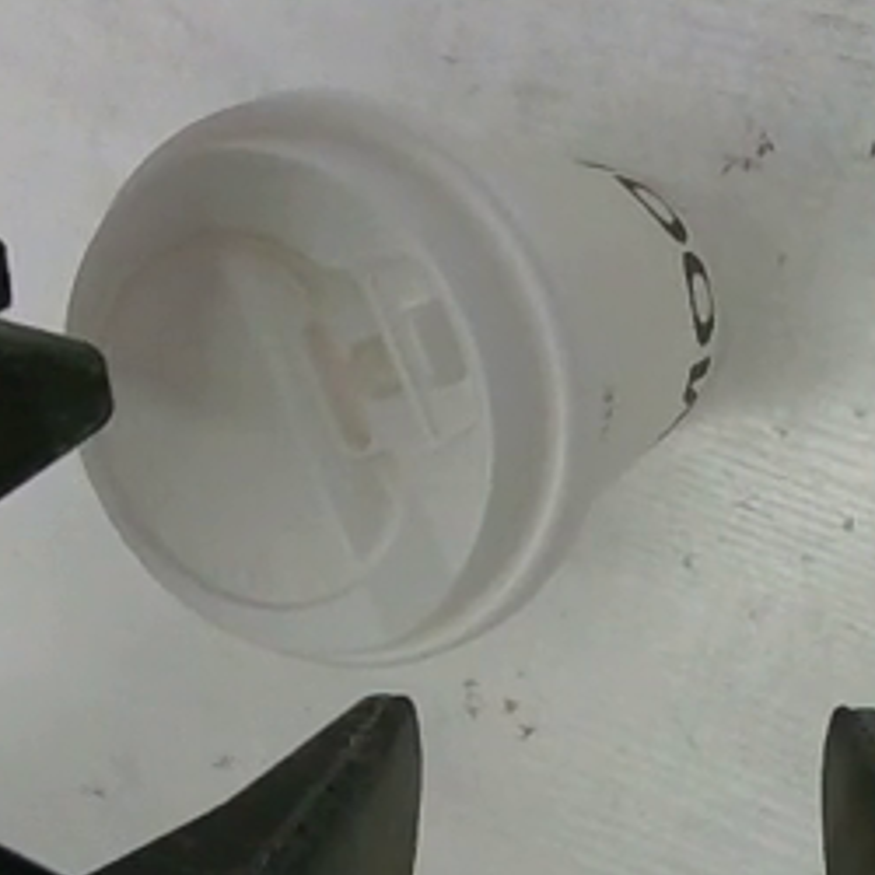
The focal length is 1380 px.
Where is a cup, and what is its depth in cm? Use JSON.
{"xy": [393, 341], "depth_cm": 19.4}
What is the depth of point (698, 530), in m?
0.320
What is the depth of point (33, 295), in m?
0.373
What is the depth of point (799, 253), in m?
0.293
